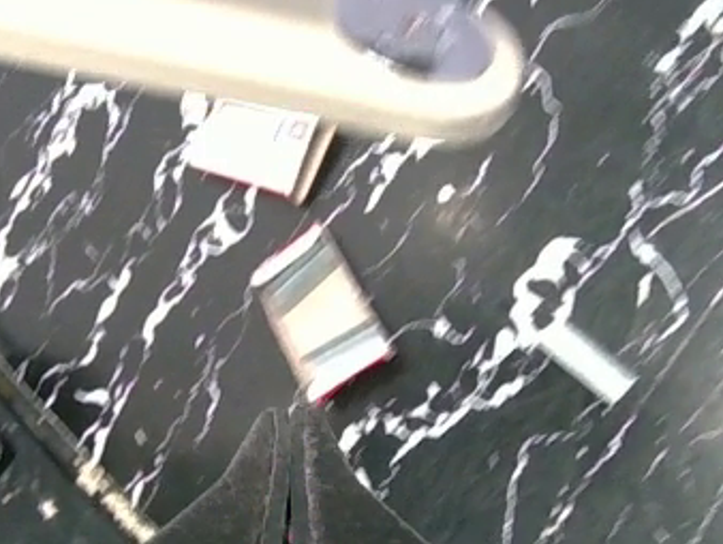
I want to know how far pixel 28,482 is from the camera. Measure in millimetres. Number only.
418
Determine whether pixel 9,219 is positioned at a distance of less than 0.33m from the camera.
No
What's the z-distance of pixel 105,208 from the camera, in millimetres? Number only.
447
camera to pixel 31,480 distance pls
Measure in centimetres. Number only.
41.9
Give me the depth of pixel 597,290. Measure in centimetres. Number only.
31.7
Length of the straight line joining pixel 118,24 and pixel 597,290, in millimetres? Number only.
232
